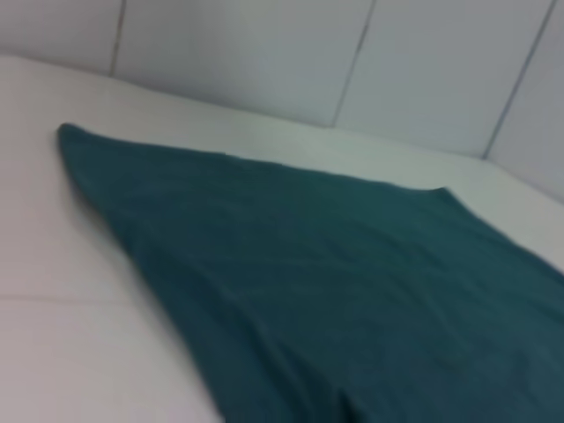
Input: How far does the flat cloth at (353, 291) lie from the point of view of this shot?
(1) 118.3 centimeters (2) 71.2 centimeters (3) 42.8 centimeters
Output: (3)
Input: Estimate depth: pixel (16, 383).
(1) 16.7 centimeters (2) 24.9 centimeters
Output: (2)
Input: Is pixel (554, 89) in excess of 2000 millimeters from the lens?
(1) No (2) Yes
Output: (1)
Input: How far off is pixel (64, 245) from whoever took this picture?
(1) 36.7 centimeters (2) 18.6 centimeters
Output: (1)
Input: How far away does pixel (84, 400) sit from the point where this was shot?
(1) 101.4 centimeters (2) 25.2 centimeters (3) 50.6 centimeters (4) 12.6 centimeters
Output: (2)
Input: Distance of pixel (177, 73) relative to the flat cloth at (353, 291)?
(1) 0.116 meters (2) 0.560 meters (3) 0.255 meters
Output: (2)
